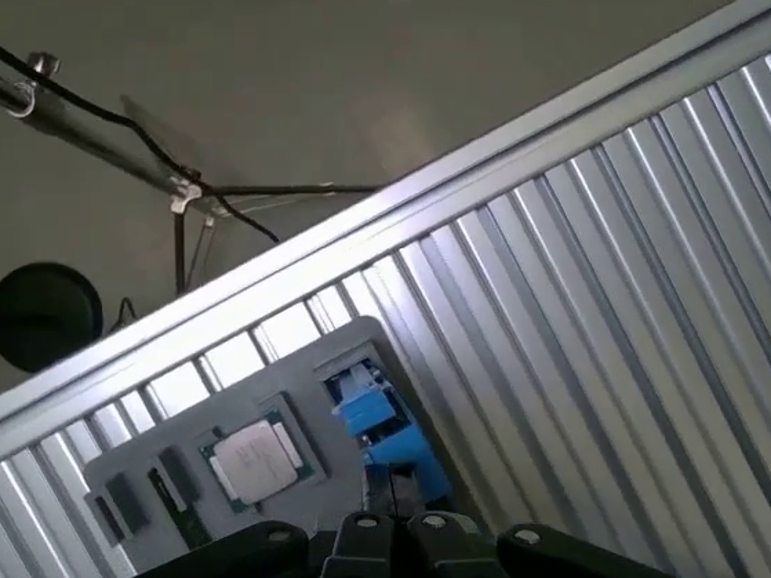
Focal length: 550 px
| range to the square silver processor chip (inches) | 12.5 |
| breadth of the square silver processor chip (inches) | 1.8 |
